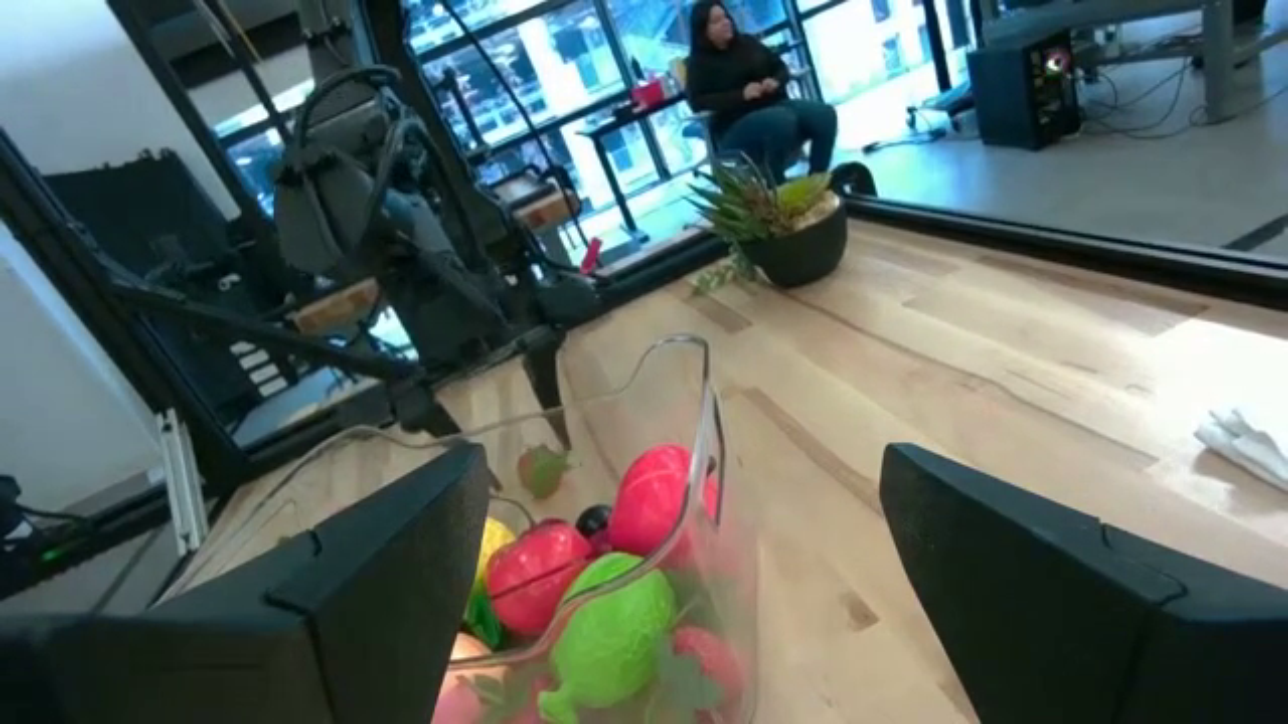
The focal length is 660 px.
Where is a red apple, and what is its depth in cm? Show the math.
Position in the image: (534, 566)
Edges: (501, 621), (565, 521)
Size in pixels = √((565 − 501)² + (621 − 521)²) = 119 px
Physical size ≈ 5.3 cm
Depth = focal length × physical size ÷ size in pixels = 660 × 5.3 ÷ 119 = 29.4 cm
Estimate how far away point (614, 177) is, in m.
3.704
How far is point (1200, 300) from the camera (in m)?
0.366
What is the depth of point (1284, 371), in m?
0.299
